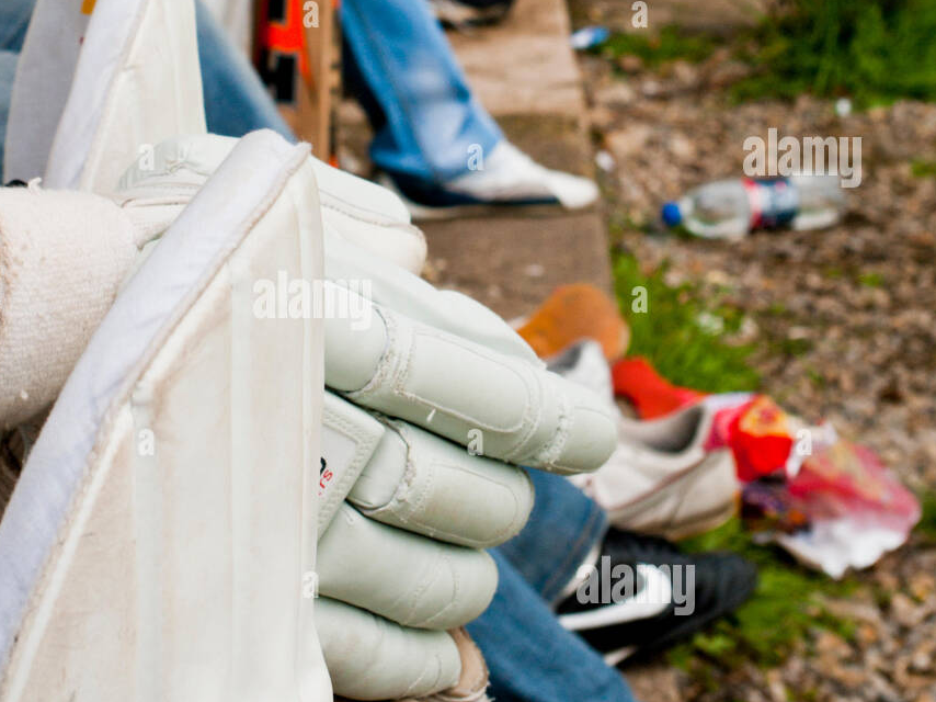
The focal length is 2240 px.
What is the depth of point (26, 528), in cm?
76.9
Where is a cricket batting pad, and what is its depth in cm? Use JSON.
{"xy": [143, 683], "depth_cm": 79.6}
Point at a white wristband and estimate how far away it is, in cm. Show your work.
Location: (38, 296)
Edges: (2, 427), (69, 192)
Size in the image = √((69 − 2)² + (427 − 192)²) = 244 px
True size ≈ 10.0 cm
Depth = focal length × true size ÷ size in the image = 2240 × 10.0 ÷ 244 = 91.8 cm
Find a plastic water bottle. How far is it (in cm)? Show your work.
Location: (757, 206)
Edges: (663, 215), (841, 196)
Size in the image = √((841 − 663)² + (215 − 196)²) = 179 px
True size ≈ 18.7 cm
Depth = focal length × true size ÷ size in the image = 2240 × 18.7 ÷ 179 = 234.0 cm
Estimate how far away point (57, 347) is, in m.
0.926
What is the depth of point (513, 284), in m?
2.076
